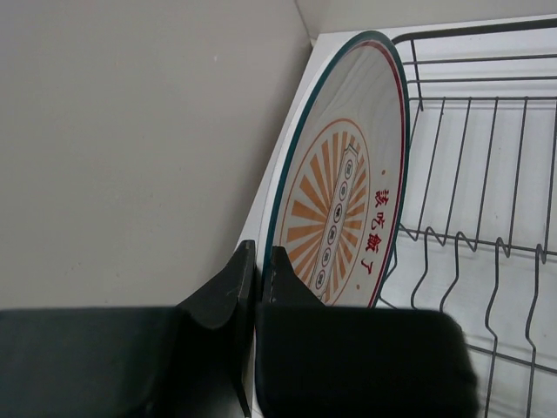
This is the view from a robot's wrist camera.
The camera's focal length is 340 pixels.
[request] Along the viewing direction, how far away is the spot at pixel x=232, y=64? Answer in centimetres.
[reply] 47.3cm
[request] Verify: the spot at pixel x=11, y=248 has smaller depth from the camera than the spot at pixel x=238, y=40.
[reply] yes
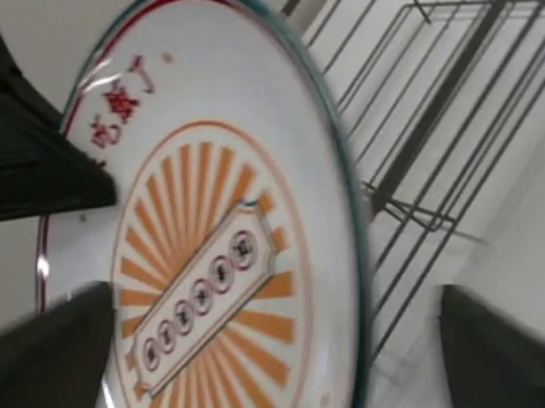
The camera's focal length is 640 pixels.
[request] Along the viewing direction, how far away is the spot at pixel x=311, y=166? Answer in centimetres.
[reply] 16.5cm
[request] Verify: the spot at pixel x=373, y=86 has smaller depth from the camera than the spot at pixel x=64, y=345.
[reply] no
